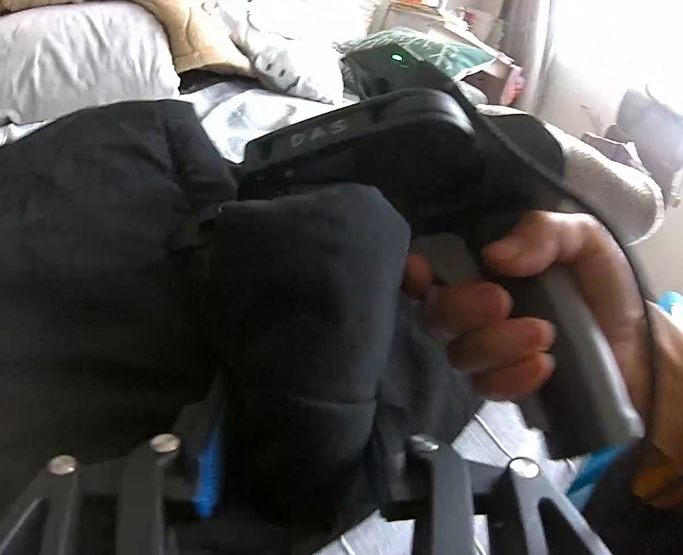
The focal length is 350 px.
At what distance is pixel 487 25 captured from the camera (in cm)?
170.1

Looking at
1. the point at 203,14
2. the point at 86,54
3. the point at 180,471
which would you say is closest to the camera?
the point at 180,471

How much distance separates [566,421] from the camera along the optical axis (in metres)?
0.104

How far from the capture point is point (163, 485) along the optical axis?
61 mm

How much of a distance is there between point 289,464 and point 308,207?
0.074m

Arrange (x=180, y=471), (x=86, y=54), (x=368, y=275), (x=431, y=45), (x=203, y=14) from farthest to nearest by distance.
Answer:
(x=431, y=45)
(x=203, y=14)
(x=86, y=54)
(x=368, y=275)
(x=180, y=471)

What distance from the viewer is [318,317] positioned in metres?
0.089

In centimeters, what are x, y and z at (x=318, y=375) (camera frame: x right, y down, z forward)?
(-0.6, 2.5, 8.9)

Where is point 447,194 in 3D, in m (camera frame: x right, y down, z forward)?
(0.038, -0.030, 0.119)

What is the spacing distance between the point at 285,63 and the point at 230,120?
0.701 ft

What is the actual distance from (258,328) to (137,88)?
0.573 metres

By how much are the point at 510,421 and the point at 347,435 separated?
0.209 m

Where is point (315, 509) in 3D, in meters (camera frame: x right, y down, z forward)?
(-0.006, 0.079, 0.101)

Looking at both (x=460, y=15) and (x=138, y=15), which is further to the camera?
(x=460, y=15)

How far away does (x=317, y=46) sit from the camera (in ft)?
2.309

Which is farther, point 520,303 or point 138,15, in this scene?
point 138,15

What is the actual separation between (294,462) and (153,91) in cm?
60.6

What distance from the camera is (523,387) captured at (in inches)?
4.53

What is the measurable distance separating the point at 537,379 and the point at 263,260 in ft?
0.349

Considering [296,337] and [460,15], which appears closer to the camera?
[296,337]

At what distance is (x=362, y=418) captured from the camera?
9.3 centimetres

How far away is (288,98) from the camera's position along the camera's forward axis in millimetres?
664

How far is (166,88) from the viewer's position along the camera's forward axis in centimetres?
47.9
